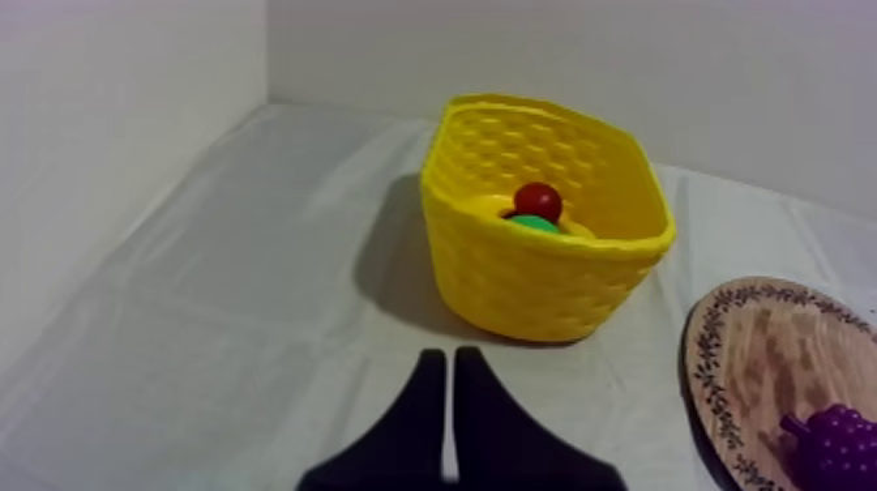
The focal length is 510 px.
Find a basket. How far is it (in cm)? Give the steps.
Location: (522, 281)
Edge pixels: (422, 184), (657, 263)
Span in the image = sqrt((657 - 422)**2 + (263 - 184)**2) = 248 px
Physical span ~ 15.8 cm
Depth = focal length * physical span / span in the image = 510 * 15.8 / 248 = 32.5 cm
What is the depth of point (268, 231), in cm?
45.1
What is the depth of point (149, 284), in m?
0.382
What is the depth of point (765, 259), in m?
0.465
